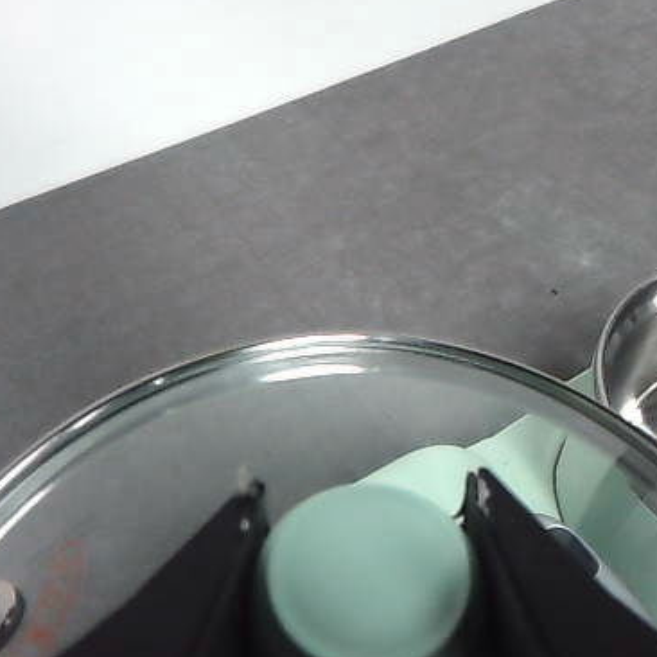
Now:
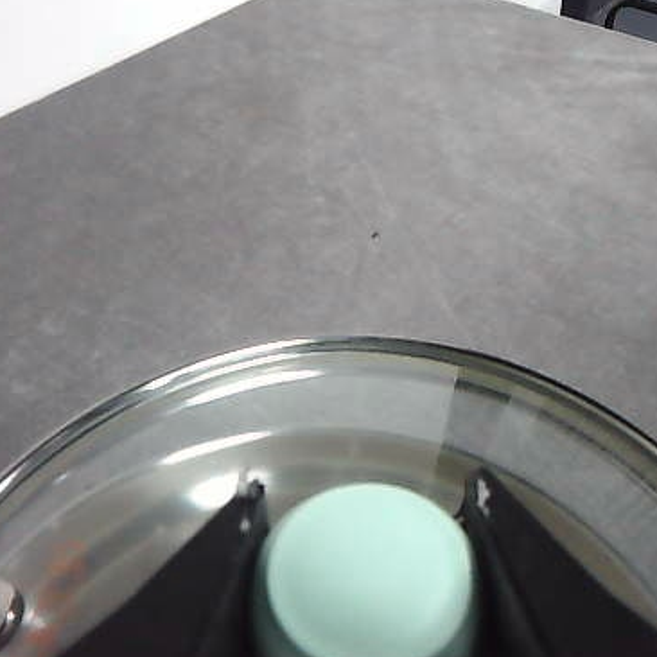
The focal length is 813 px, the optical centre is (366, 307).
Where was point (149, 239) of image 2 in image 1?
[592, 140]
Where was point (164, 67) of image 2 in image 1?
[605, 4]
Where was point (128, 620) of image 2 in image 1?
on the gripper
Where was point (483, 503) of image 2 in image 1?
on the gripper
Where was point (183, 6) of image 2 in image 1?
out of view
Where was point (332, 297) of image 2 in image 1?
out of view
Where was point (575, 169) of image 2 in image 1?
out of view
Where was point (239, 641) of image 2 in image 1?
on the gripper
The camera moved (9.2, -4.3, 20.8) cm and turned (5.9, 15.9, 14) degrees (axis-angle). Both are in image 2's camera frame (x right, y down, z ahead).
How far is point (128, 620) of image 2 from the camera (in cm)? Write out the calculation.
Same point in image 1: it moves with the camera, so can't triangulate
Estimated depth ~ 8.2 cm
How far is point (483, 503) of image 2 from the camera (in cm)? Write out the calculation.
Same point in image 1: it moves with the camera, so can't triangulate
Estimated depth ~ 10.8 cm
